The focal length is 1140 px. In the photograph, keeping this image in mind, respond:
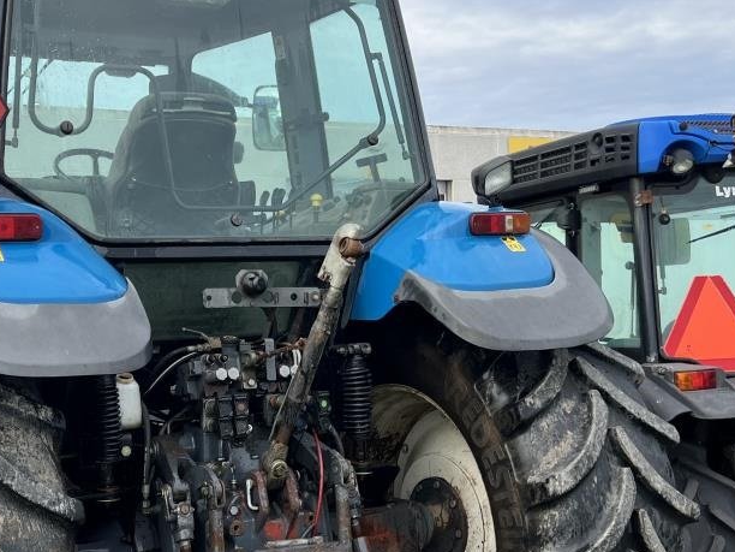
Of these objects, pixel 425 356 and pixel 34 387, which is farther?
pixel 425 356

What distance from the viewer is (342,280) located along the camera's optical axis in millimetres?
2630

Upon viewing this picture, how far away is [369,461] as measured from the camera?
370 centimetres

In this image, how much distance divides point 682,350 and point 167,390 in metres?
2.63

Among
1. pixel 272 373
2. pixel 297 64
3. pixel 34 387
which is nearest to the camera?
pixel 34 387

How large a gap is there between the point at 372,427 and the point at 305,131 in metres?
0.98

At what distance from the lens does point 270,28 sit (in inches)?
143

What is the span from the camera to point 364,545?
2983 millimetres

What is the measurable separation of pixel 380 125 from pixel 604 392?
1108 mm

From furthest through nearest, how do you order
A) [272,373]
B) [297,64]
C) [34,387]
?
[297,64] → [272,373] → [34,387]

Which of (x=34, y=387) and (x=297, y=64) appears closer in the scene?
(x=34, y=387)

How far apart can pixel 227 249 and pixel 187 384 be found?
1.38ft

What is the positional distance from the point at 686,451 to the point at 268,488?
2.10 metres

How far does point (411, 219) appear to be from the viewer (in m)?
3.54

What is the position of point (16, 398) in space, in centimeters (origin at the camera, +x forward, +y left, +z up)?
(249, 79, -28)

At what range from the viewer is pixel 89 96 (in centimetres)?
324

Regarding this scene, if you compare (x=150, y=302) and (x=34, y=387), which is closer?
(x=34, y=387)

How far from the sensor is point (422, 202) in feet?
12.1

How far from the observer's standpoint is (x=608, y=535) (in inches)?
123

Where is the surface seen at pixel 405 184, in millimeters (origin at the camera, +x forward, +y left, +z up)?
(3722, -117, 294)

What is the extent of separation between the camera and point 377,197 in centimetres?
366

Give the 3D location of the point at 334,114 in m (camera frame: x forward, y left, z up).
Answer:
(3.70, 0.11, 0.52)

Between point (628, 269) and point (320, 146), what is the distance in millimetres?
2226
